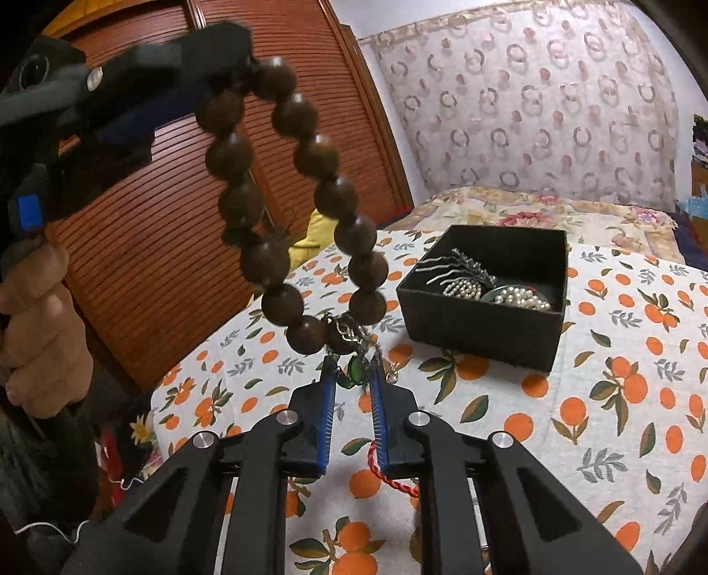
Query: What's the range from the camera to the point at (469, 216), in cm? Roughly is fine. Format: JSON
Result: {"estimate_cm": 108}
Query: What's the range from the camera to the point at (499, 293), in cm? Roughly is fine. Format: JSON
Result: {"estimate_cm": 22}
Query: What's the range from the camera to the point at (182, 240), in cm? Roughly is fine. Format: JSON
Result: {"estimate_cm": 70}
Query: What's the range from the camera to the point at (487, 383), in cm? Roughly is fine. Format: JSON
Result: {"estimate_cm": 18}
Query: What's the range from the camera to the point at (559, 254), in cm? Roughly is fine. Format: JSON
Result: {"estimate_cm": 21}
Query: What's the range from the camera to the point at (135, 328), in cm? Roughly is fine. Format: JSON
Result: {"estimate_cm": 62}
